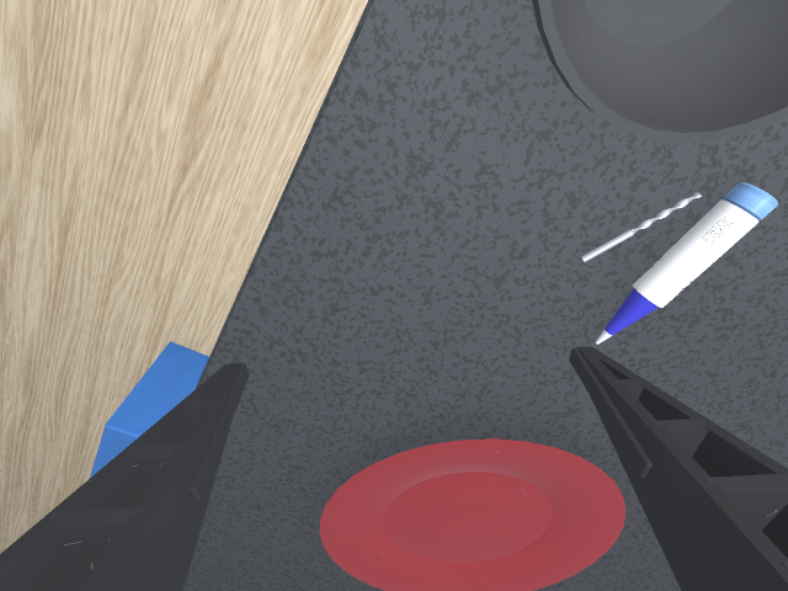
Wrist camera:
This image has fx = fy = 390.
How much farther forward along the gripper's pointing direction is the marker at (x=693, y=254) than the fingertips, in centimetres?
7.2 cm
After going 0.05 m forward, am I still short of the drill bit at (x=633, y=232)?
yes
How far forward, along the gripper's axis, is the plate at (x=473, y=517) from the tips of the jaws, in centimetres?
8.0 cm
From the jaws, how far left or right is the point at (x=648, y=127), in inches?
right: 2.9 in
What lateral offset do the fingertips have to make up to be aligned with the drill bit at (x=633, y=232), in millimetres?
right: 107 mm
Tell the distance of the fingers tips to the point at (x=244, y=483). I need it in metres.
0.245 m
